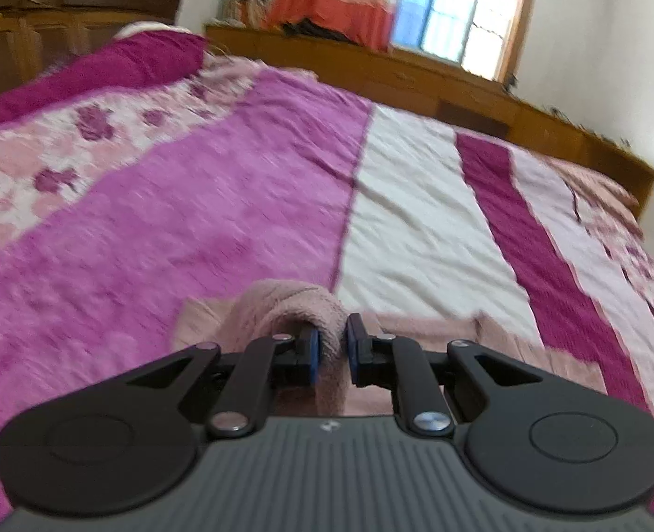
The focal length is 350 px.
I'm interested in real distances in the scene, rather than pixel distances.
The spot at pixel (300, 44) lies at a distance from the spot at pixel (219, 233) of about 7.0 feet.
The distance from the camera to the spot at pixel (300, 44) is 6.5 feet.
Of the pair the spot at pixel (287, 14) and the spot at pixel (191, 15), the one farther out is the spot at pixel (287, 14).
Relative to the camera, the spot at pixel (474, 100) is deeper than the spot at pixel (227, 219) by 5.4 feet.
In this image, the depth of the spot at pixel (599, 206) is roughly 2.9 feet.
